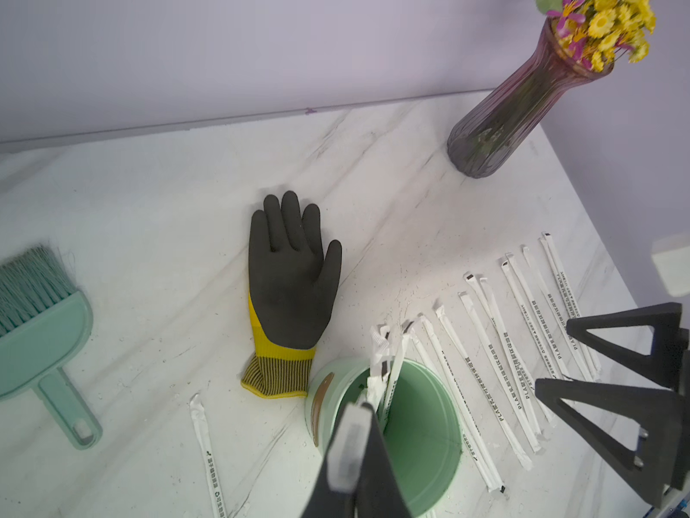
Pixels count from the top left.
Input: How much is the distance from the spot at pixel 115,55 to the spot at pixel 563,432? (in cm) Digits only.
Output: 72.6
Input: how much further back is the spot at pixel 357,157 compared to the spot at pixel 458,476
(in cm) Digits only.
Output: 9.7
Input: From where the camera sits, does the spot at pixel 612,254 lie nearer than the spot at pixel 421,412?
Output: no
